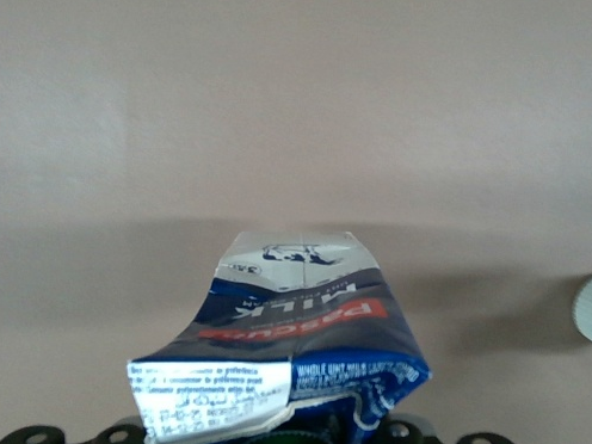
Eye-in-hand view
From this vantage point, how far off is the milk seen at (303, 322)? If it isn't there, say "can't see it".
Looks like 13.3 cm.

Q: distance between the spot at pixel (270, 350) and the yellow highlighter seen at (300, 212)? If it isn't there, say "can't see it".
can't see it

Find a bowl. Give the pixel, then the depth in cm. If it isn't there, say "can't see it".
can't see it

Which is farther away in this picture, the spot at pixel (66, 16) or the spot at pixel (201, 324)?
I'd go with the spot at pixel (66, 16).

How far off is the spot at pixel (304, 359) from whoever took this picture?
10.5 cm, roughly.

